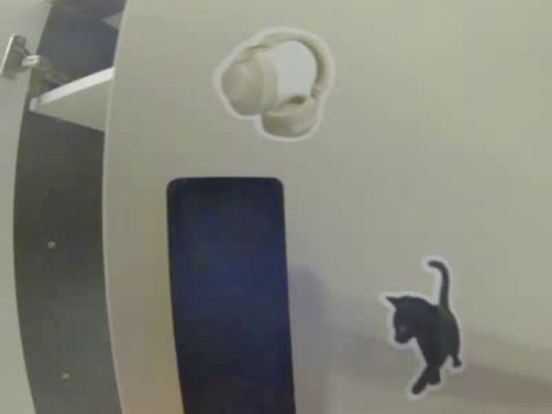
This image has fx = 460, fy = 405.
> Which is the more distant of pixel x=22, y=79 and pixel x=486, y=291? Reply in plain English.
Checking pixel x=22, y=79 against pixel x=486, y=291, the farther from the camera turns out to be pixel x=22, y=79.
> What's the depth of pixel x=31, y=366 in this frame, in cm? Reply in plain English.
Seen from the camera, pixel x=31, y=366 lies at a depth of 35.6 cm.
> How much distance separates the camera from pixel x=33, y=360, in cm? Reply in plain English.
Pixel x=33, y=360 sits 36.1 cm from the camera.
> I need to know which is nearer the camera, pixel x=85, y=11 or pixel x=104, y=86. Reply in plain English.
Measured from the camera, the closer of pixel x=85, y=11 and pixel x=104, y=86 is pixel x=104, y=86.
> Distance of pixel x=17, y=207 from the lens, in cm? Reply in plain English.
Pixel x=17, y=207 sits 38.0 cm from the camera.
